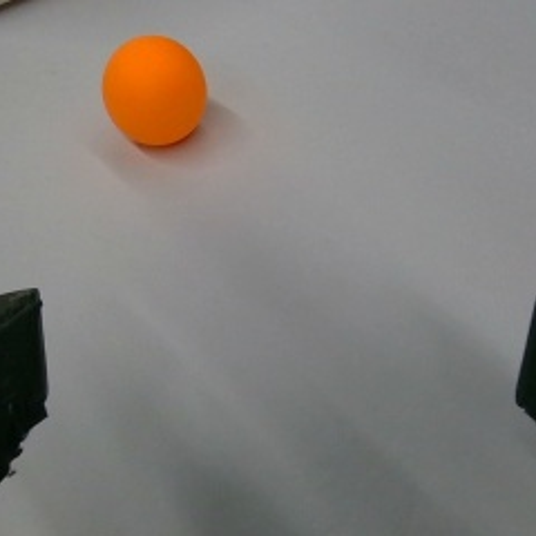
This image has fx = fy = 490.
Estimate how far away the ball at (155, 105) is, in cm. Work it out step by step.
True size: about 3.9 cm
Edges: (155, 36), (155, 146)
Size in pixels = 146 - 36 = 110 px
Distance from the camera = focal length * true size / size in pixels = 490 * 3.9 / 110 = 17.4 cm
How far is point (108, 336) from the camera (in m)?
0.151
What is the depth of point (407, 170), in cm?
18.5
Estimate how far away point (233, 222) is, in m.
0.174
